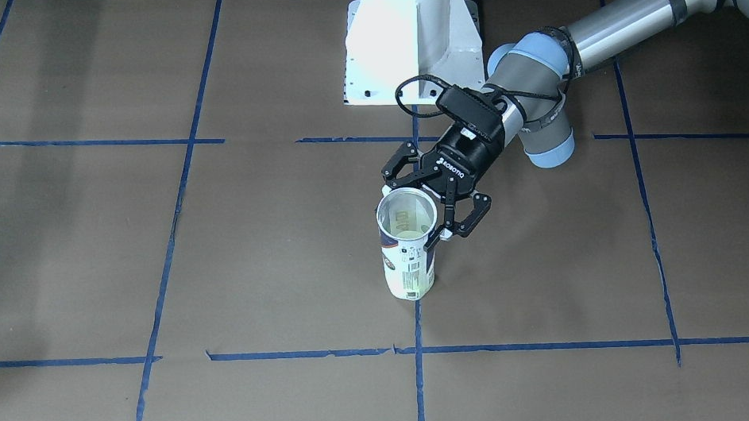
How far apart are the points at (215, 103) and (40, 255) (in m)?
0.385
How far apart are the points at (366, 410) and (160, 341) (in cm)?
32.9
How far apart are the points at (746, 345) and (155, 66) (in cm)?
115.4
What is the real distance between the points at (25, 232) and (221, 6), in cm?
57.0
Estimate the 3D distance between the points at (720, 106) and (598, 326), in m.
0.543
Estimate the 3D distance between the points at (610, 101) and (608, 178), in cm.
18.5
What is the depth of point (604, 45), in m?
0.854
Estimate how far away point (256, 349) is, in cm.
82.1
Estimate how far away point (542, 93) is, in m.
0.733
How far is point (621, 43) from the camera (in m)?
0.857
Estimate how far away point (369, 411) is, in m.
0.791
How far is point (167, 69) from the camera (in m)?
1.030
